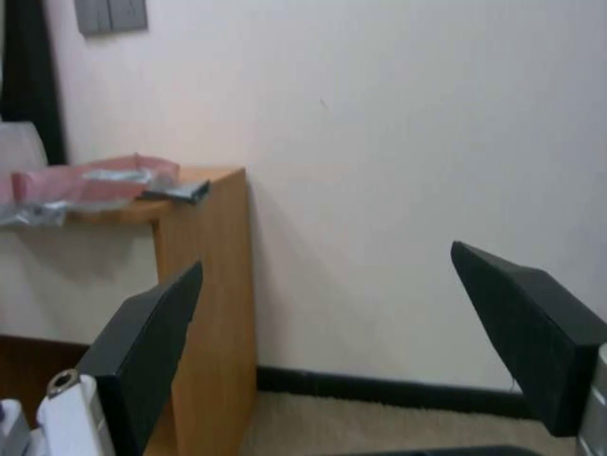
Along the viewing direction, how far away is the surface at [215, 232]?
1: 16.8 cm 2: 30.7 cm 3: 56.0 cm
3

Estimate the camera's range to the surface at [435, 235].
1: 66.8 cm 2: 23.0 cm 3: 39.2 cm
1

depth from camera for the surface at [61, 67]
1: 105.3 cm 2: 73.6 cm 3: 215.6 cm 4: 150.7 cm
2

If you measured from the camera, would the surface at [532, 187] or the surface at [124, 266] be closer?
1: the surface at [124, 266] 2: the surface at [532, 187]
1

Straight-line distance, the surface at [124, 266] to the surface at [532, 187]?
1: 50.2 cm 2: 74.7 cm
2

Looking at this photo, is the surface at [308, 420] or the surface at [176, 289] farther from where the picture was taken?
1: the surface at [308, 420] 2: the surface at [176, 289]
1

